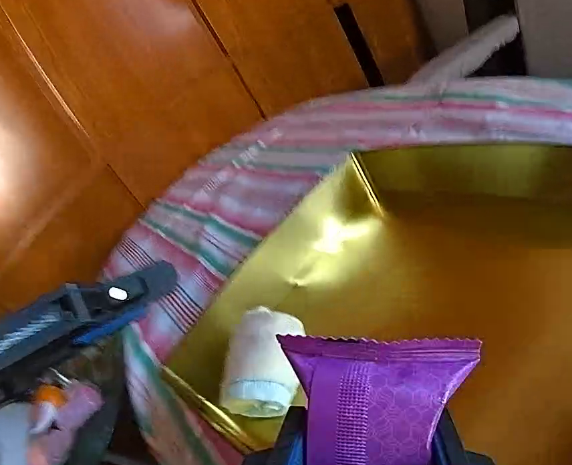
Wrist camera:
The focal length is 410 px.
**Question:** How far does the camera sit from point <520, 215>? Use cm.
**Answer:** It's roughly 27.8 centimeters from the lens.

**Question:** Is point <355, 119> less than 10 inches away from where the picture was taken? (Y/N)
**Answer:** N

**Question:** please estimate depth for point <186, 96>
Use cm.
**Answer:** Its depth is about 92.3 centimeters.

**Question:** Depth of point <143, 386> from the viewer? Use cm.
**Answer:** It's about 37.3 centimeters away.

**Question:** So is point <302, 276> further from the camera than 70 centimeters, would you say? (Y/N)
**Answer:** N

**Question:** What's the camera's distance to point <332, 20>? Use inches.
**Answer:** It's 43.6 inches away.

